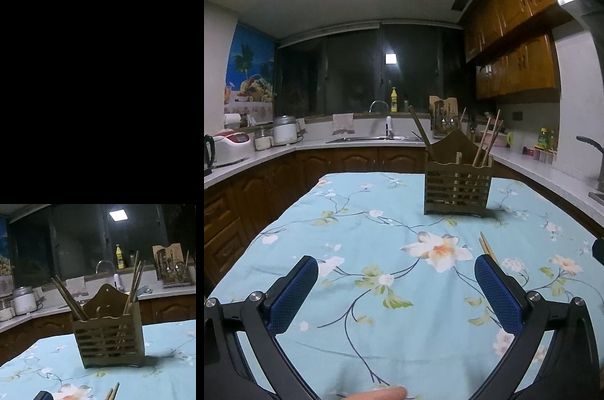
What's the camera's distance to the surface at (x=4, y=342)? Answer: Around 132.4 cm
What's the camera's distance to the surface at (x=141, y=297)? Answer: Around 138.1 cm
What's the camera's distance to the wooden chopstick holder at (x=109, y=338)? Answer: Around 40.2 cm
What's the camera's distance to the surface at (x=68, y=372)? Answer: Around 42.6 cm
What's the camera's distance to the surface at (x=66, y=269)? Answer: Around 232.7 cm
